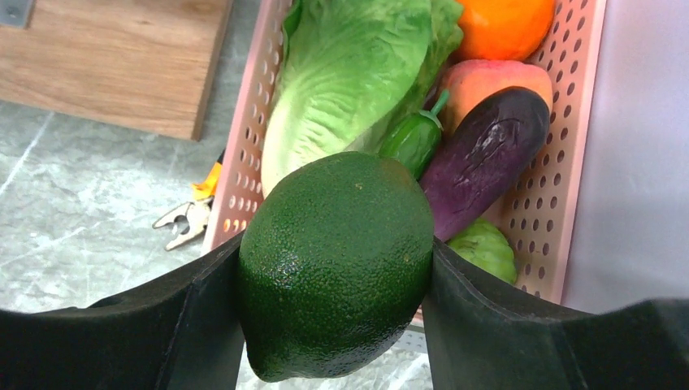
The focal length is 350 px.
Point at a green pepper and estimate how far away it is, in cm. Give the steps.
Pixel: (412, 140)
Opposite edges: (404, 118), (440, 139)
Apparent size = √((440 − 404)² + (139 − 118)²) = 42 px
Real size ≈ 2.5 cm
Distance = focal length × real size ÷ apparent size = 350 × 2.5 ÷ 42 = 20.8 cm
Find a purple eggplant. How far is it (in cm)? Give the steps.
Pixel: (479, 162)
Opposite edges: (452, 136), (511, 185)
Apparent size = √((511 − 452)² + (185 − 136)²) = 77 px
Real size ≈ 4.3 cm
Distance = focal length × real size ÷ apparent size = 350 × 4.3 ÷ 77 = 19.5 cm
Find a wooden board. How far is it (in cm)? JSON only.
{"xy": [108, 61], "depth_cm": 30.3}
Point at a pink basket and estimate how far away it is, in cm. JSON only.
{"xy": [532, 214], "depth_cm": 24.1}
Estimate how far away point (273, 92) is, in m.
0.243
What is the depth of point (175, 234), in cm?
30.4
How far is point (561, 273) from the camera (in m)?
0.206
